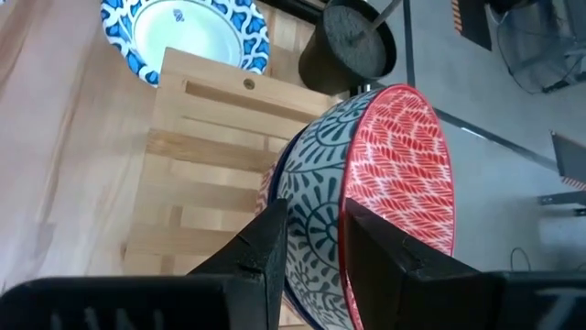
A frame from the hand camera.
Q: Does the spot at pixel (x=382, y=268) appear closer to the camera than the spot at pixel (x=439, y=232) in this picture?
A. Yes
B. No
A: A.
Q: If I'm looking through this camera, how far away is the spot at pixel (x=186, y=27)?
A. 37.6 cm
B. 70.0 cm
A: A.
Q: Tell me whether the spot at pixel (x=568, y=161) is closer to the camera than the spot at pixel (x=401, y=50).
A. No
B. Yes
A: A.
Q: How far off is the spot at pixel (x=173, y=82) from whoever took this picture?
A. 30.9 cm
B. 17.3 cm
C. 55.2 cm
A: B.
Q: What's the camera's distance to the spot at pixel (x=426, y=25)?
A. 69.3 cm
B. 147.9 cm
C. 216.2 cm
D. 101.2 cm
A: C.
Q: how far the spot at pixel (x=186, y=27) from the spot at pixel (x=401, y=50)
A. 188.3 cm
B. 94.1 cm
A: A.
